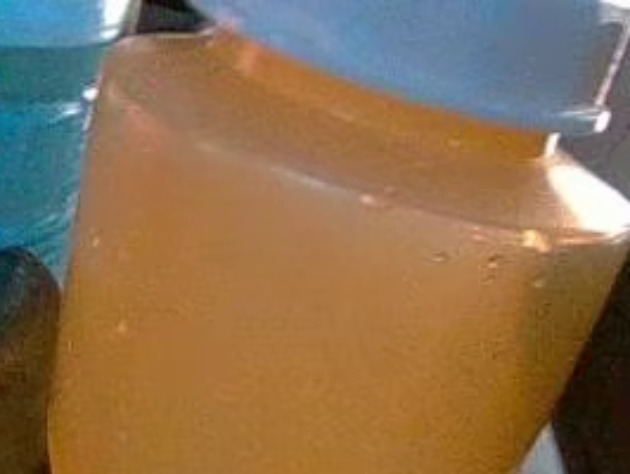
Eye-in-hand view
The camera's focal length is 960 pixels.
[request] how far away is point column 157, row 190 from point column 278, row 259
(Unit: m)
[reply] 0.011 m
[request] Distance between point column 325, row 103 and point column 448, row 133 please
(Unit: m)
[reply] 0.009 m
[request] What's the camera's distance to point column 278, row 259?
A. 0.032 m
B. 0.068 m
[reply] B. 0.068 m
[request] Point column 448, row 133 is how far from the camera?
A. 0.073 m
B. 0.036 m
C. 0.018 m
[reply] A. 0.073 m
